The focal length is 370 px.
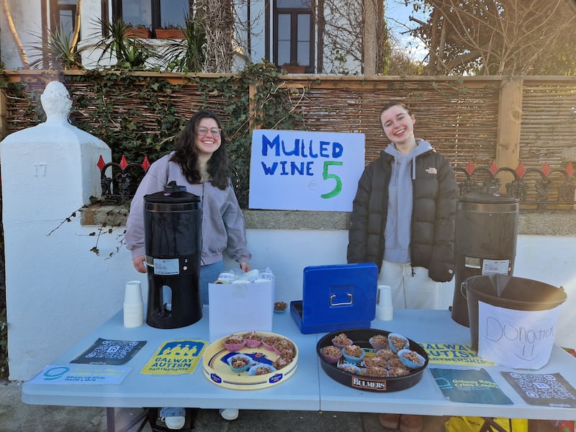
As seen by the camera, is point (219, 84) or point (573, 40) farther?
point (573, 40)

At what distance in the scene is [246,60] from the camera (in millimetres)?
6844

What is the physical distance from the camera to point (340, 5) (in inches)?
275

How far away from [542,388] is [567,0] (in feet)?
17.5

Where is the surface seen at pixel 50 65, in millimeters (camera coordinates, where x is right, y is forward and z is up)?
(-2782, 4344, 1760)

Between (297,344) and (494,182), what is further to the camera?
(494,182)

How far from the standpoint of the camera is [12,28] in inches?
173

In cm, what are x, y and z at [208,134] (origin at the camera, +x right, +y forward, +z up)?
(-48, 224, 49)

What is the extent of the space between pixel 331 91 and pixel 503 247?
215 centimetres

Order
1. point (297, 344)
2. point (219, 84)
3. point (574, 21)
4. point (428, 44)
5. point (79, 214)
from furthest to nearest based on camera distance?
point (428, 44), point (574, 21), point (219, 84), point (79, 214), point (297, 344)

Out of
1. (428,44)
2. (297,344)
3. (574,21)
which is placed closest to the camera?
(297,344)

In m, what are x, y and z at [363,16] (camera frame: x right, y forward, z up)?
(1.09, 5.34, 2.87)

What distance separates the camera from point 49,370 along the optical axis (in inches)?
52.5

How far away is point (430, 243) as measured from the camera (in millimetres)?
2350

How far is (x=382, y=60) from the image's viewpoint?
6.76m

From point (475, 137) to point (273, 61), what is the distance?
5.35m

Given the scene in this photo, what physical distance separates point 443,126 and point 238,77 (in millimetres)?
1954

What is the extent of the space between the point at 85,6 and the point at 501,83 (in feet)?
24.1

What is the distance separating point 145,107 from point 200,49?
1.61m

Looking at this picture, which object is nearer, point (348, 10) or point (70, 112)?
point (70, 112)

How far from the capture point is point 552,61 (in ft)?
19.6

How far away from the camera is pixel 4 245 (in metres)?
2.98

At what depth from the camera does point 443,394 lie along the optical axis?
3.99 ft
